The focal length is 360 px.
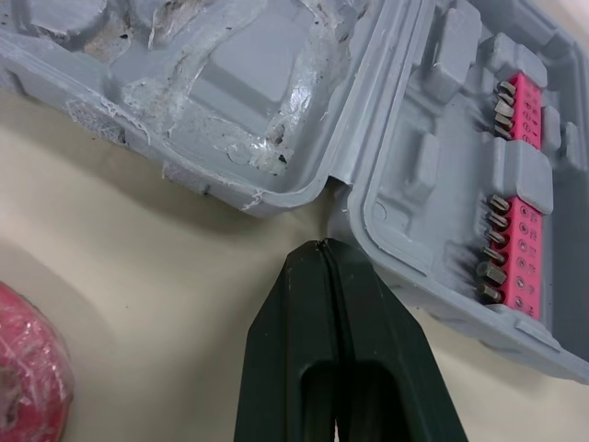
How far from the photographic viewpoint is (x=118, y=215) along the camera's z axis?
0.312ft

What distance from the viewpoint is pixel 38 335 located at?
2.77 inches

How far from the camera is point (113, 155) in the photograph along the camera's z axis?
0.10 meters

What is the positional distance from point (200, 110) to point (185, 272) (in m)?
0.05

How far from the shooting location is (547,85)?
180mm

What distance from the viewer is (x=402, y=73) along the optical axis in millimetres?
130

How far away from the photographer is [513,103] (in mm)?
168

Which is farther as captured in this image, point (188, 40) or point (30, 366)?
point (188, 40)

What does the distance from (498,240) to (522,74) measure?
98 millimetres

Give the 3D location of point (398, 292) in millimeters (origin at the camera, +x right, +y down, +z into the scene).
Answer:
(31, 21, 107)

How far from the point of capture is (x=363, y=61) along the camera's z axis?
4.86 inches

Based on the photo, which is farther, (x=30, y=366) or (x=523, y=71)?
(x=523, y=71)

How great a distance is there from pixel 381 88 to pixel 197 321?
0.09 meters

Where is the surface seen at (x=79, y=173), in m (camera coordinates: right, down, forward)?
(-0.056, -0.013, 0.094)

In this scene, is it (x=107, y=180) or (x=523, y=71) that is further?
(x=523, y=71)

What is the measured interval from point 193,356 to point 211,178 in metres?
0.04

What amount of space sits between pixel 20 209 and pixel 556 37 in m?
0.26

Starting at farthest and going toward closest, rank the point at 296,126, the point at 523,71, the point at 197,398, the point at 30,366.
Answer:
the point at 523,71
the point at 296,126
the point at 197,398
the point at 30,366

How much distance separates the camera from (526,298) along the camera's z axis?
0.403 feet

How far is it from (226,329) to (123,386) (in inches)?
1.06

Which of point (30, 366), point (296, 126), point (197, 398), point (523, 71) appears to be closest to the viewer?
point (30, 366)

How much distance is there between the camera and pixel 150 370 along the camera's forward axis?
8.7 cm

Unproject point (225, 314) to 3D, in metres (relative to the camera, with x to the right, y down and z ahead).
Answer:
(-0.018, 0.025, 0.097)
